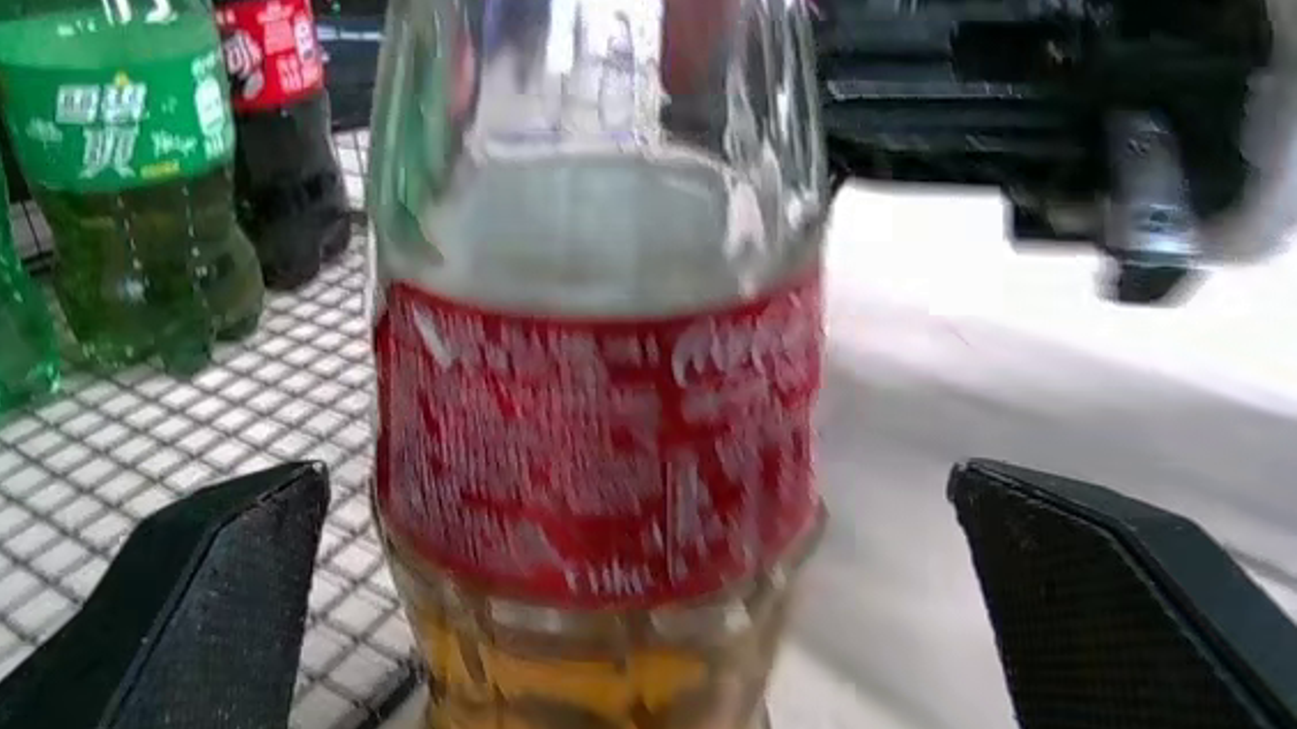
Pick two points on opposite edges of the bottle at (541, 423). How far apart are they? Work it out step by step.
Real size ≈ 4.7 cm
Edge pixels: (378, 423), (810, 423)
Size in pixels = 810 − 378 = 432 px
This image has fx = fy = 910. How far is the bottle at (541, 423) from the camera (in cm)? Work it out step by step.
Distance from the camera = focal length × real size / size in pixels = 910 × 4.7 / 432 = 9.9 cm
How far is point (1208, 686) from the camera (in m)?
0.063
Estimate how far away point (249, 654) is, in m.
0.079
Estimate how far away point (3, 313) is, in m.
0.249
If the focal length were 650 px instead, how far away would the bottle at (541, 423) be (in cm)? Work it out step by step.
Distance from the camera = focal length × real size / size in pixels = 650 × 4.7 / 432 = 7.1 cm
